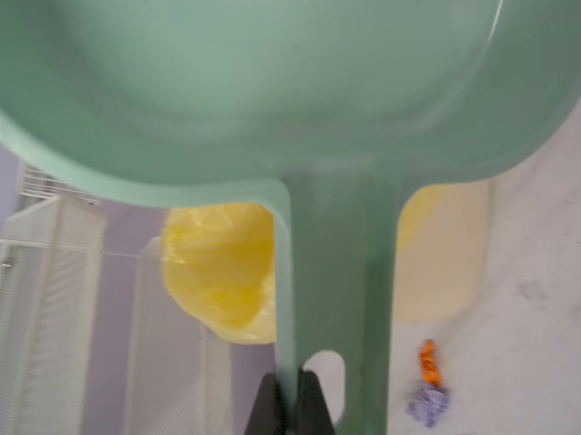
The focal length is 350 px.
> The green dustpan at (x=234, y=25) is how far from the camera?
9.2 centimetres
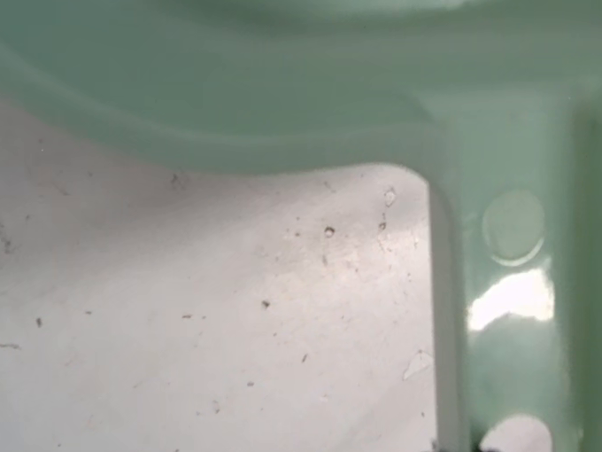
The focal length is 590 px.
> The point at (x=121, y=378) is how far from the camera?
17.1 centimetres
